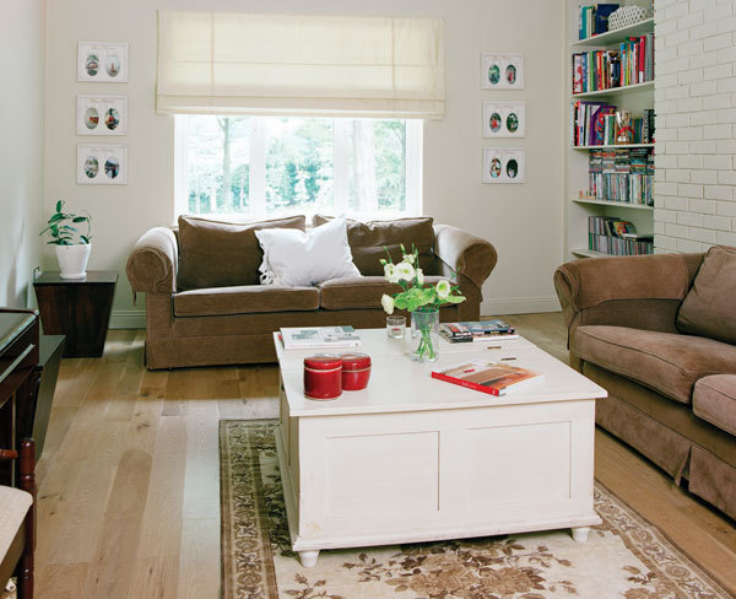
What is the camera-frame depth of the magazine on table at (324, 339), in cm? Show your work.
Opposite edges: (280, 339), (360, 336)
Actual size across the line of sight ≈ 30.9 cm
Size in the image = √((360 - 280)² + (339 - 336)²) = 80 px
Focal length ≈ 850 px
Depth = focal length · actual size / size in the image = 850 · 30.9 / 80 = 328.3 cm
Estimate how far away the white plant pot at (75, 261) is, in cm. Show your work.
Opposite edges: (54, 248), (91, 248)
Actual size across the line of sight ≈ 22.1 cm
Size in the image = 91 - 54 = 37 px
Depth = focal length · actual size / size in the image = 850 · 22.1 / 37 = 507.7 cm
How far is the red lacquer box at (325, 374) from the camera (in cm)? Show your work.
Opposite edges: (322, 355), (322, 400)
Actual size across the line of sight ≈ 13.1 cm
Size in the image = 400 - 355 = 45 px
Depth = focal length · actual size / size in the image = 850 · 13.1 / 45 = 247.4 cm
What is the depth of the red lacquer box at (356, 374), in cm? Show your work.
Opposite edges: (356, 353), (356, 391)
Actual size across the line of sight ≈ 11.4 cm
Size in the image = 391 - 353 = 38 px
Depth = focal length · actual size / size in the image = 850 · 11.4 / 38 = 255.0 cm
